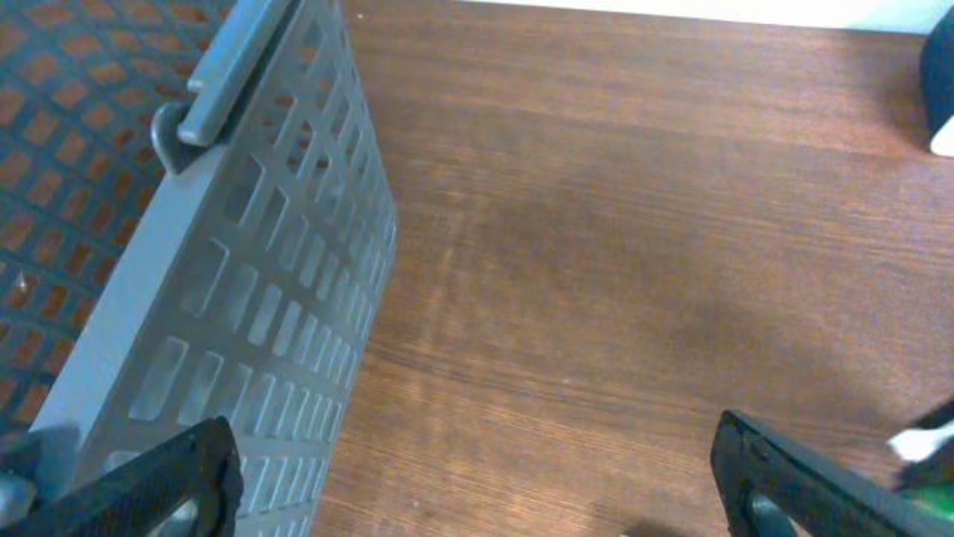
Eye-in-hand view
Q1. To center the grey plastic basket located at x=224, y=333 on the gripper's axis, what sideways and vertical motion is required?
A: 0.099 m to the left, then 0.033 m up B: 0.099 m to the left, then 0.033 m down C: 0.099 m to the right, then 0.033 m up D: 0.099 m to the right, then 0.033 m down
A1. B

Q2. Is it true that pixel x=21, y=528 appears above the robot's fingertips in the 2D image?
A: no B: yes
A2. A

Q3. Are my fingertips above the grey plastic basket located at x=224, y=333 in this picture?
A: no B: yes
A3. A

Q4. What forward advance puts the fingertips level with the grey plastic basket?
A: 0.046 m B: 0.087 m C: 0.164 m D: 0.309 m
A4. B

